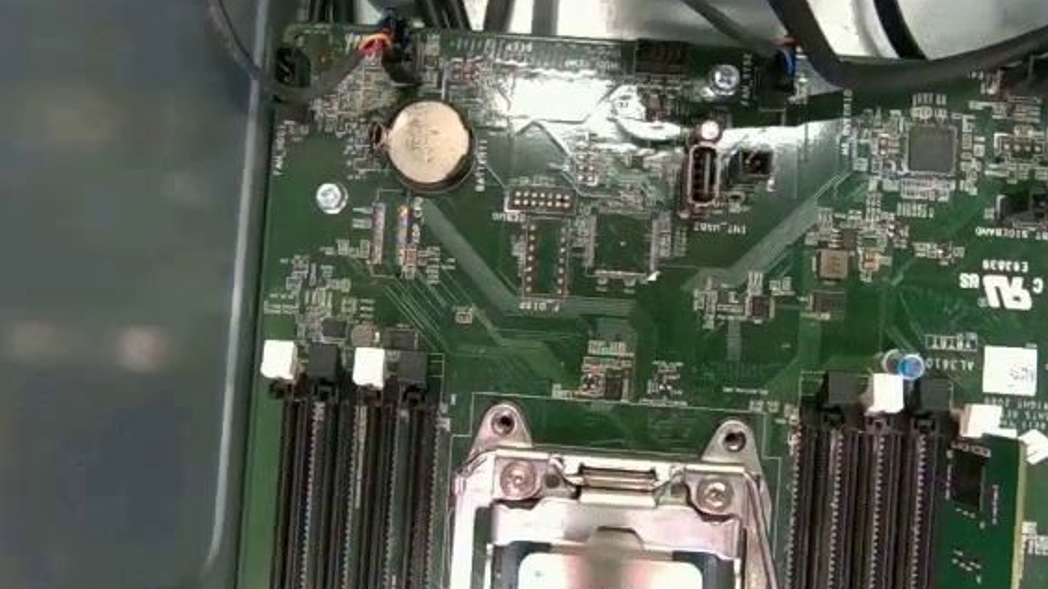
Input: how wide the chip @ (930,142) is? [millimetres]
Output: 12 mm.
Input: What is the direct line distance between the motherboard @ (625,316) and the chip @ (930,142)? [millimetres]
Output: 87 mm.
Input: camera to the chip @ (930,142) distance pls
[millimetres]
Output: 180 mm.
